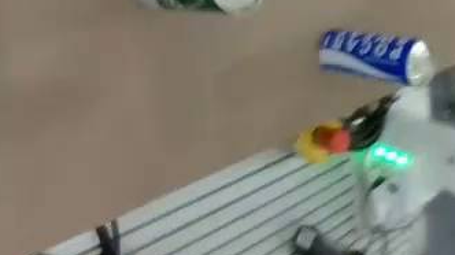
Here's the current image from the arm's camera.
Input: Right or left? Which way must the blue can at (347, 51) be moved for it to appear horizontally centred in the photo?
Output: Left
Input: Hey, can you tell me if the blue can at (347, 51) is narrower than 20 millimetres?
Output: No
